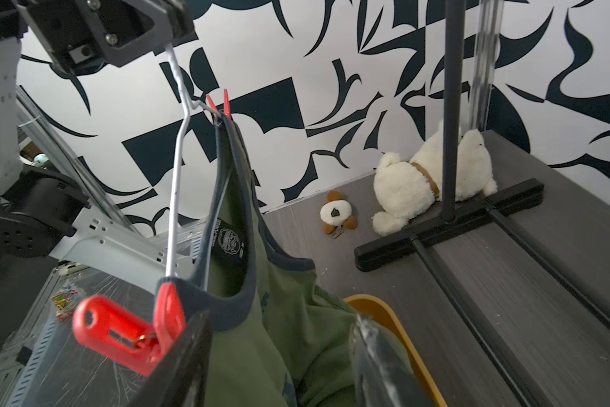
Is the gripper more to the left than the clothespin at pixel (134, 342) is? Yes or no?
no
